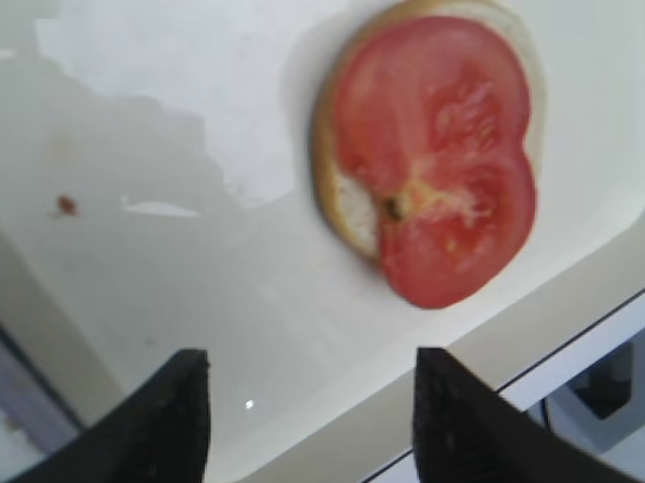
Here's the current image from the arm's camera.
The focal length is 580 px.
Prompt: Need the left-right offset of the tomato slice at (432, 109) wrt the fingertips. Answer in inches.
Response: 1.3 right

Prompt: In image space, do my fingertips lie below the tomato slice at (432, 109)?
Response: yes

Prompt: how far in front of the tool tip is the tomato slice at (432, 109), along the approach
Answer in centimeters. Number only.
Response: 6.1

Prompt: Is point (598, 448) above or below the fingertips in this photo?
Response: below

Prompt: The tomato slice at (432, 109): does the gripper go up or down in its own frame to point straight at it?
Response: up

